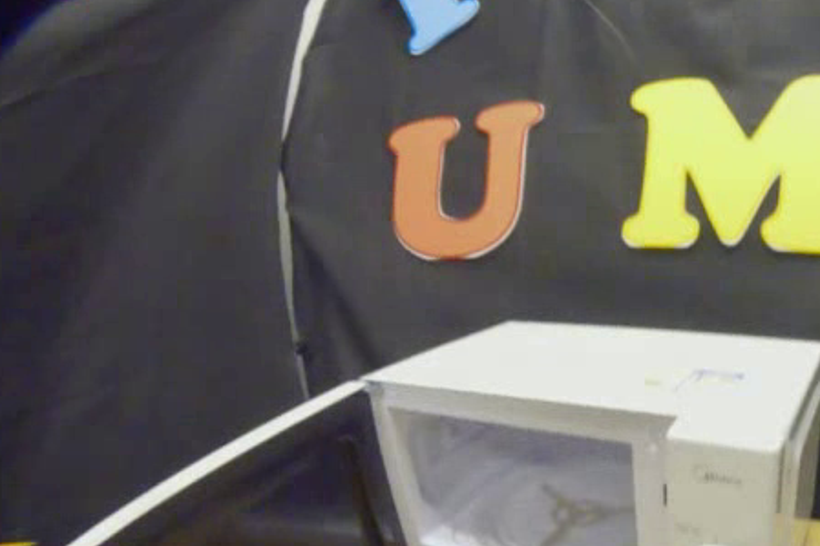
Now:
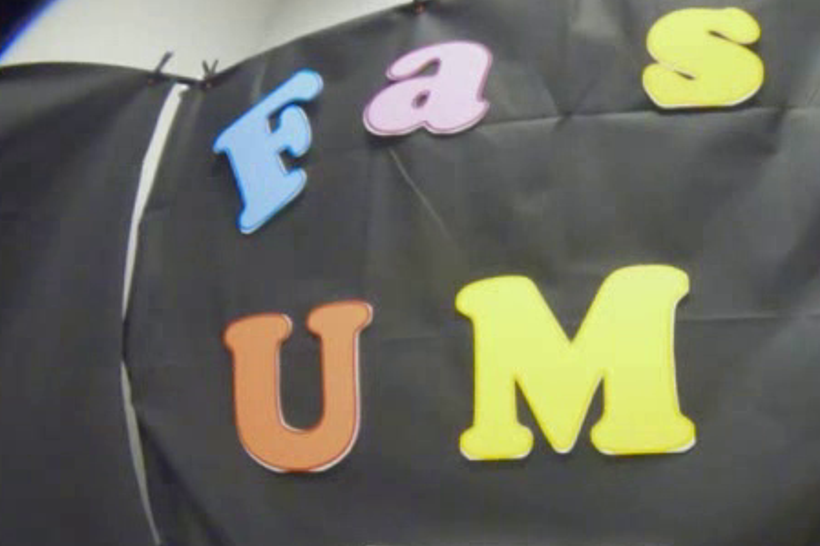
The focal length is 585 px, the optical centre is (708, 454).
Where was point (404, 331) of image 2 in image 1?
[575, 127]
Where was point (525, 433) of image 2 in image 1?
[691, 223]
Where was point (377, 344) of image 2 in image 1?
[546, 138]
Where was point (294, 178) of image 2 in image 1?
[467, 5]
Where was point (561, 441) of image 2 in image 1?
[729, 233]
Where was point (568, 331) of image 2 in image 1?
[747, 129]
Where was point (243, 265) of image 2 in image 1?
[412, 82]
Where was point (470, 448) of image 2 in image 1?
[632, 235]
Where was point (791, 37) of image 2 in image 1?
out of view
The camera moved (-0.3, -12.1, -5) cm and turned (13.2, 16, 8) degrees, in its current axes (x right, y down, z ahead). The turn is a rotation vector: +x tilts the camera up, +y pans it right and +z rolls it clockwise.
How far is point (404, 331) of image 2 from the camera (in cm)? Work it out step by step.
In image 1: (575, 127)
Lens distortion: too large to triangulate
Estimated depth ~ 79.6 cm
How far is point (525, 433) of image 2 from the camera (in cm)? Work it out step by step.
In image 1: (691, 223)
Lens distortion: too large to triangulate
Estimated depth ~ 84.7 cm
